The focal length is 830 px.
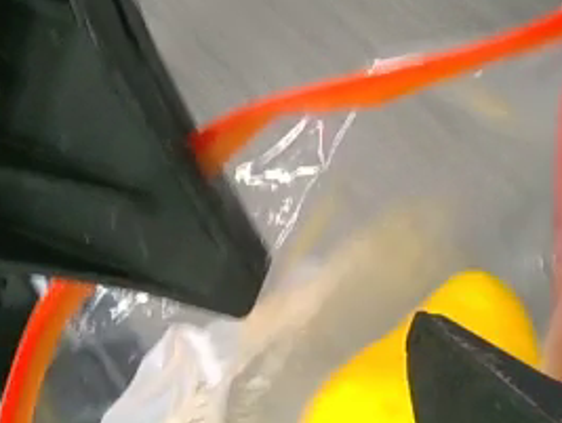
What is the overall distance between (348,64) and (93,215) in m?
0.305

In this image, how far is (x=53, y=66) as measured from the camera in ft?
0.567

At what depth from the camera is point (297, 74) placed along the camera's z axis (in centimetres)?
48.7

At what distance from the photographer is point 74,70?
0.569 ft

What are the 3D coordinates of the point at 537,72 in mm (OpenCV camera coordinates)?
(123, -67, 412)

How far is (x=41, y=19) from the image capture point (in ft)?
0.550

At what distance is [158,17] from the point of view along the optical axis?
55.4 centimetres

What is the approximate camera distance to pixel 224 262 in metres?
0.195

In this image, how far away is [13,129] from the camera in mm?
178

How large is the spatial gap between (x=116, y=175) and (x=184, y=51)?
0.367 metres

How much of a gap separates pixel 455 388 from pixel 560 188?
0.970 ft

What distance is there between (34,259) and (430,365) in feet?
0.309

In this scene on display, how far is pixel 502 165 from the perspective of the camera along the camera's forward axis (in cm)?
41.4

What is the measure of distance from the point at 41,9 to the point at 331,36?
32.8 cm

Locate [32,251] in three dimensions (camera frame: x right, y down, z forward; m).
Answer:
(-0.057, 0.009, 0.186)

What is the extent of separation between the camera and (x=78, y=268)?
18.8cm

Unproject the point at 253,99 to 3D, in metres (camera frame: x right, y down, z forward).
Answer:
(-0.017, -0.067, 0.500)

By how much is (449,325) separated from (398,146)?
0.316 metres
